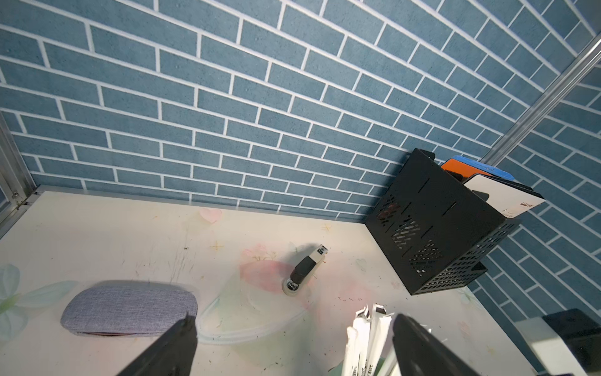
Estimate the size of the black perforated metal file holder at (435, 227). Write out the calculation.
Real size: about 27.0 cm
Opposite edges: (401, 280), (465, 187)
Apparent size = sqrt((465 - 401)^2 + (280 - 187)^2) = 113 px
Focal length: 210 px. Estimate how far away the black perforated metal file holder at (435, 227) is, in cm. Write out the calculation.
Distance from the camera = focal length * real size / apparent size = 210 * 27.0 / 113 = 50.2 cm
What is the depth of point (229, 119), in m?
0.440
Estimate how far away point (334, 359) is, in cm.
37.9
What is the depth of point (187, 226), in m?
0.470
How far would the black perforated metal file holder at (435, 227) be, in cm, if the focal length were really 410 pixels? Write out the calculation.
Distance from the camera = focal length * real size / apparent size = 410 * 27.0 / 113 = 98.0 cm
